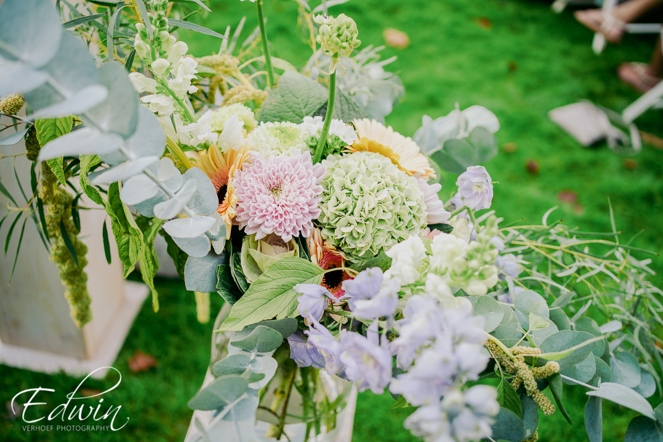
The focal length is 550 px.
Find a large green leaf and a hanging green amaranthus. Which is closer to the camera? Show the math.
Large green leaf: pixel (273, 293), depth: about 62.6 cm
Hanging green amaranthus: pixel (62, 249), depth: about 83.5 cm
Compare the depths: 62.6 < 83.5
Answer: large green leaf
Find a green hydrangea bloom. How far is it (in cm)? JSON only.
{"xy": [368, 205], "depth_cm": 64.3}
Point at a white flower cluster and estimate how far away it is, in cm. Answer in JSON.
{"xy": [171, 88], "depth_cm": 62.2}
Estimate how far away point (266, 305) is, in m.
0.629
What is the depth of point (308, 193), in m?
0.637
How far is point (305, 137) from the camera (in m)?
0.688
